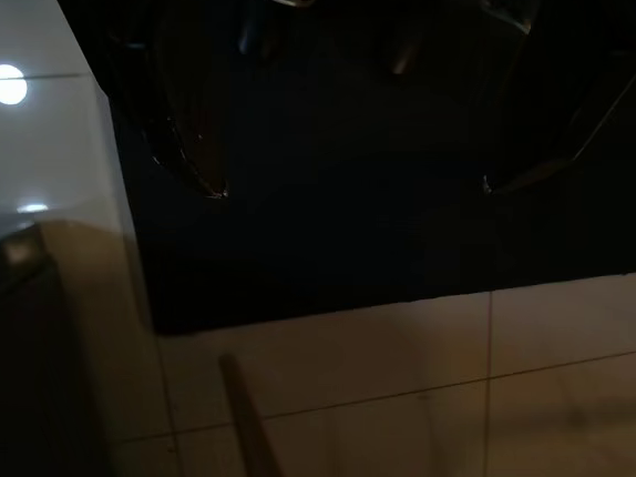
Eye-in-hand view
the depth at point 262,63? 54cm
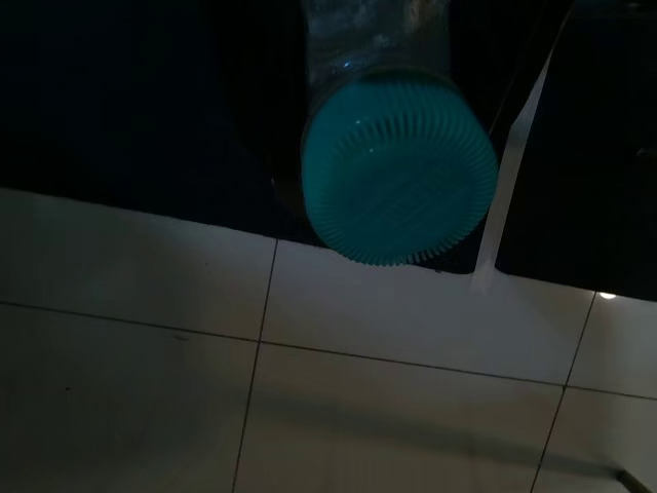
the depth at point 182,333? 58cm
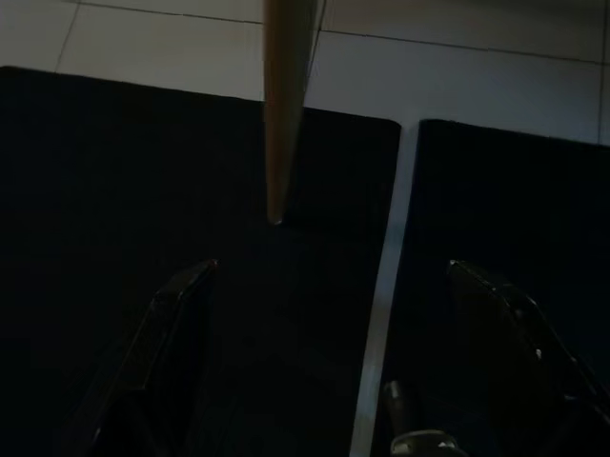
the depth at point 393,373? 56cm
